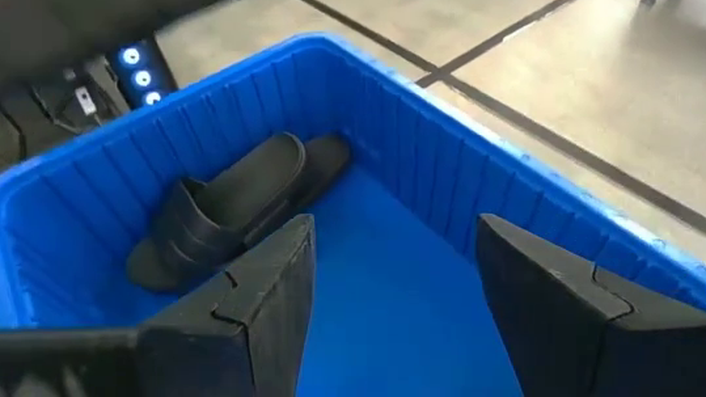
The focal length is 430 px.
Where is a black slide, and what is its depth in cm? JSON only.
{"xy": [216, 215], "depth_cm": 53.5}
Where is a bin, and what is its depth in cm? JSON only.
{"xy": [402, 333], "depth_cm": 50.0}
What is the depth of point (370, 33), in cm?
258.8
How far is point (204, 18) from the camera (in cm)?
286.8
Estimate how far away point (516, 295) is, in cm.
8.5
